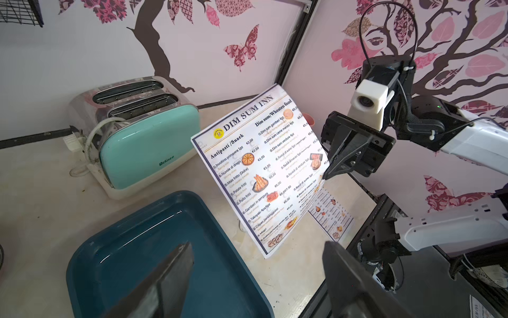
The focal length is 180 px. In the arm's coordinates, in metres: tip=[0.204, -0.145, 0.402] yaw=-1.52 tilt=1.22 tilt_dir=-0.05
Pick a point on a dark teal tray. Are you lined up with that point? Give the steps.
Dark teal tray: at (113, 261)
Where the gripper would land if lowered straight down: (203, 307)
Gap right in the image ≈ -0.199 m
Gap up in the image ≈ 0.067 m
Image right, in the arm's axes = (cos(yaw), sin(yaw)) = (cos(-1.52), sin(-1.52)) = (0.051, -0.999)
Image up, in the arm's axes = (-sin(yaw), cos(yaw)) = (0.999, 0.051)
Move = gap right × image right + gap up × image up = -0.199 × (0.051, -0.999) + 0.067 × (0.999, 0.051) = (0.057, 0.202) m
Target = tip + move = (0.204, -0.145) + (0.057, 0.202) = (0.261, 0.057) m
Distance to move = √(0.057² + 0.202²) = 0.210 m
Lined up (within 0.02 m)? 0.210 ≥ 0.02, so no
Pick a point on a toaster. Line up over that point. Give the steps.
Toaster: at (135, 120)
Where the gripper would land if lowered straight down: (203, 307)
Gap right in the image ≈ -0.209 m
Gap up in the image ≈ 0.274 m
Image right, in the arm's axes = (cos(yaw), sin(yaw)) = (cos(-1.52), sin(-1.52)) = (0.051, -0.999)
Image up, in the arm's axes = (-sin(yaw), cos(yaw)) = (0.999, 0.051)
Move = gap right × image right + gap up × image up = -0.209 × (0.051, -0.999) + 0.274 × (0.999, 0.051) = (0.263, 0.223) m
Target = tip + move = (0.204, -0.145) + (0.263, 0.223) = (0.467, 0.078) m
Distance to move = √(0.263² + 0.223²) = 0.345 m
Lined up to begin with (within 0.02 m)? 0.345 ≥ 0.02, so no
